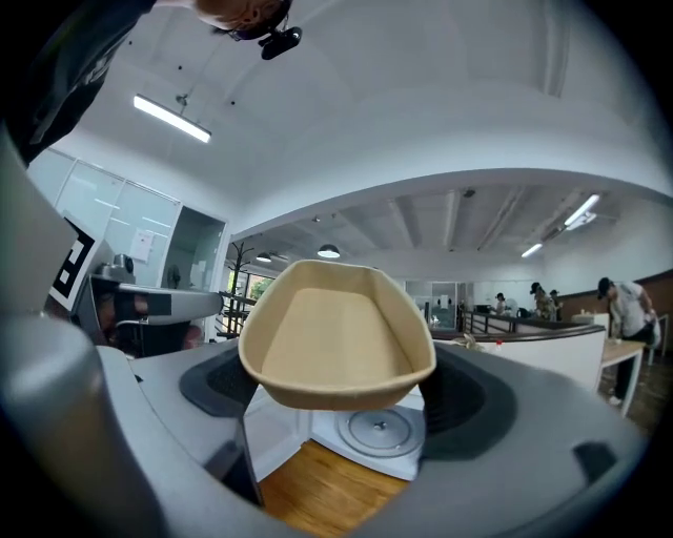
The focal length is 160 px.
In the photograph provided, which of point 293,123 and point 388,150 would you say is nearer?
point 388,150

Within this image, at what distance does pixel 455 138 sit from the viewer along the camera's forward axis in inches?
36.31

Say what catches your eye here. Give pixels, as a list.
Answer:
- tan food container [334, 331]

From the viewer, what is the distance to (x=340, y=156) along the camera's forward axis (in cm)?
157.9

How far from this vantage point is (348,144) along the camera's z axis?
1560 mm

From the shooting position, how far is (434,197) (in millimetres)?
3113

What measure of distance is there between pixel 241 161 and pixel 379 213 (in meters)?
3.439

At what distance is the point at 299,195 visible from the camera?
1.795m

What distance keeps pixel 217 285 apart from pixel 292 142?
2871 millimetres

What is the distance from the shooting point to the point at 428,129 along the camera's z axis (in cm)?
106.7

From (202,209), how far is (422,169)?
3.286 meters

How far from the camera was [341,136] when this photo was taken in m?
1.667

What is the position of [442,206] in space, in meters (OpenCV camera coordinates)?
(2.523, -1.466, 3.352)

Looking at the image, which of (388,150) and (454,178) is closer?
(454,178)

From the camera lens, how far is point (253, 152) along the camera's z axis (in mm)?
2378

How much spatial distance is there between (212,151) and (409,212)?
4.583 m

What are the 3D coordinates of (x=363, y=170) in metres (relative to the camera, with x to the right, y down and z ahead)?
(0.230, -0.898, 1.352)

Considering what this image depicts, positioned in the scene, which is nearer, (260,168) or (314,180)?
(314,180)
